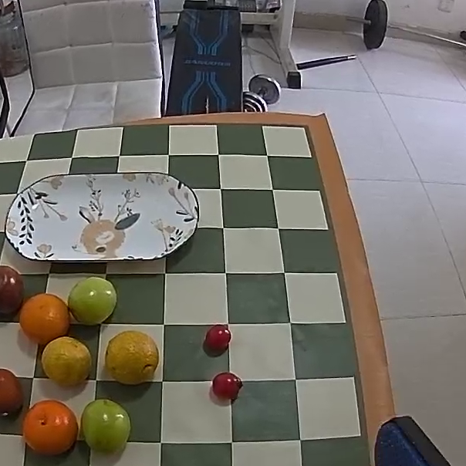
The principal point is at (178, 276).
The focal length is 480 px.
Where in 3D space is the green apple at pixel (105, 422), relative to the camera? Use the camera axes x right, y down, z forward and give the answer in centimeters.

(-7.6, 14.9, 49.3)

